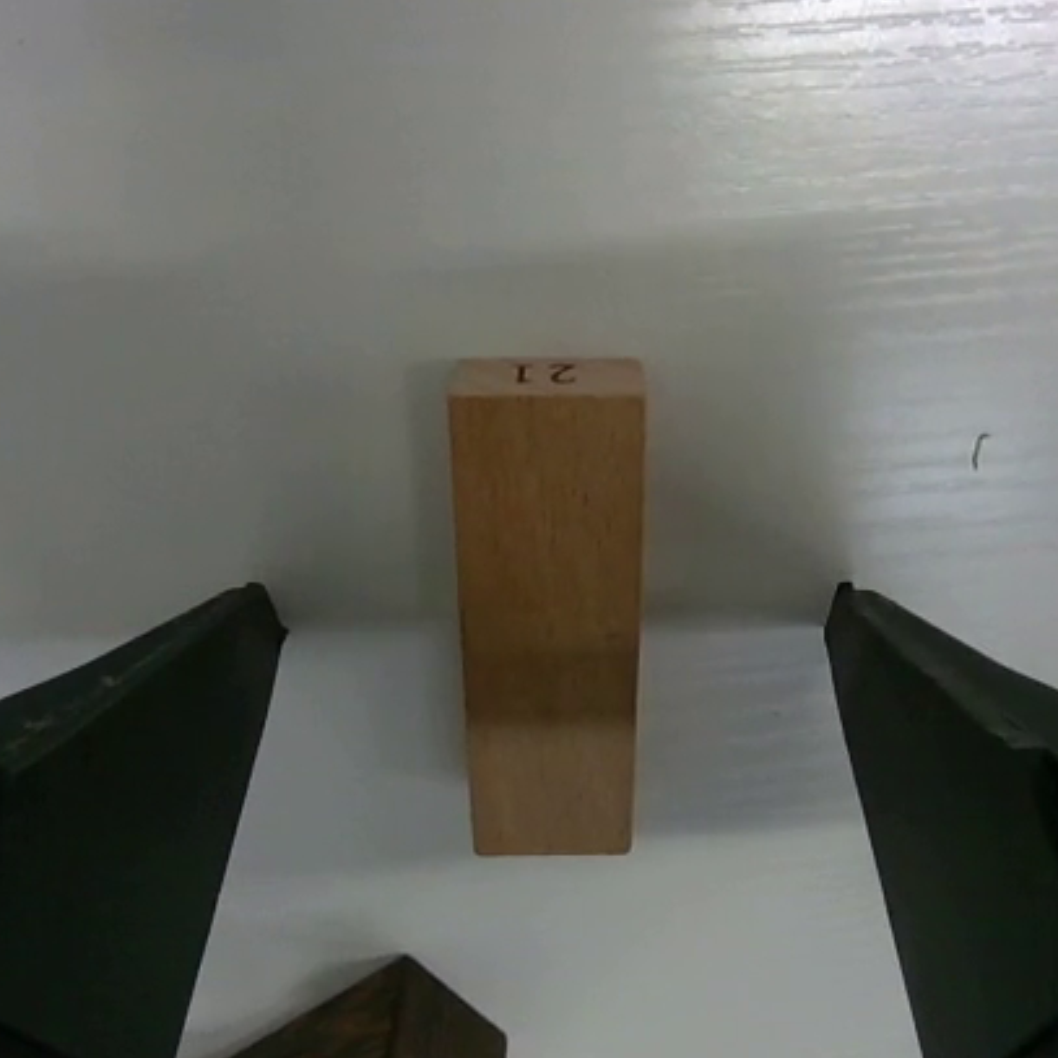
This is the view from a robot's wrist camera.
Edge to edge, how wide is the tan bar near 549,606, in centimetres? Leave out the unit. 2.4
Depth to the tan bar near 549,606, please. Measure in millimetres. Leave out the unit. 135
